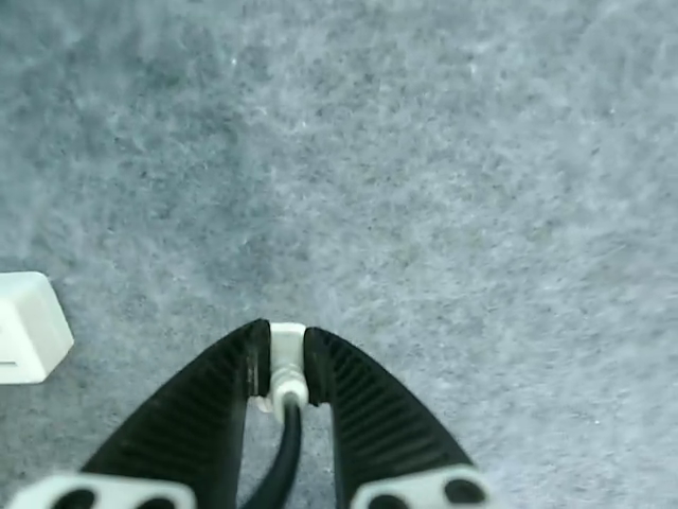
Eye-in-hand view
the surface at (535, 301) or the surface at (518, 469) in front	The surface at (535, 301)
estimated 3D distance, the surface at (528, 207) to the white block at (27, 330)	7.1 in
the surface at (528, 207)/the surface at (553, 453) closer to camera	The surface at (528, 207)
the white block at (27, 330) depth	6.8 in
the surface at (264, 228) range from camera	6.7 in
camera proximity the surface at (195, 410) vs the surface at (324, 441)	The surface at (195, 410)
